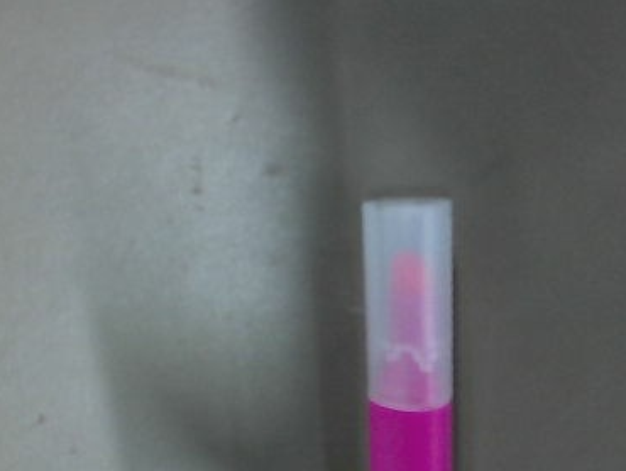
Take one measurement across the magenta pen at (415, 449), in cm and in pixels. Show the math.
Real size ≈ 1.5 cm
Opposite edges: (369, 449), (450, 449)
Size in the image = 450 − 369 = 81 px
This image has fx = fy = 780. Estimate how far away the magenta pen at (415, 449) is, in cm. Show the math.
Distance = focal length × real size ÷ size in the image = 780 × 1.5 ÷ 81 = 14.4 cm
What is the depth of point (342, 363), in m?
0.156
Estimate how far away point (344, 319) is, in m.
0.154
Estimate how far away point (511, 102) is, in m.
0.146
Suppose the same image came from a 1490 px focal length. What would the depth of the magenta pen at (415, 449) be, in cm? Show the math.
Distance = focal length × real size ÷ size in the image = 1490 × 1.5 ÷ 81 = 27.6 cm
